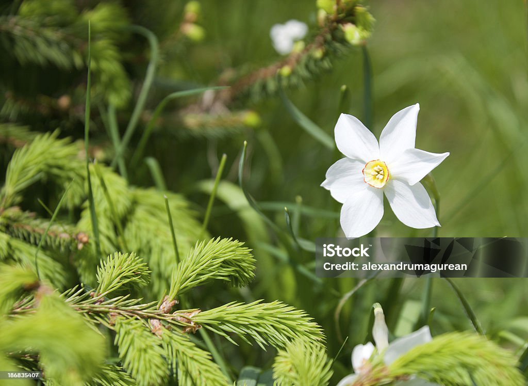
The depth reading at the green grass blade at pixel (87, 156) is 30.4 centimetres.
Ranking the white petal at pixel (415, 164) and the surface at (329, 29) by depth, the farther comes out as the surface at (329, 29).
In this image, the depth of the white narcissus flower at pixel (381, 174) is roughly 27.6 centimetres.
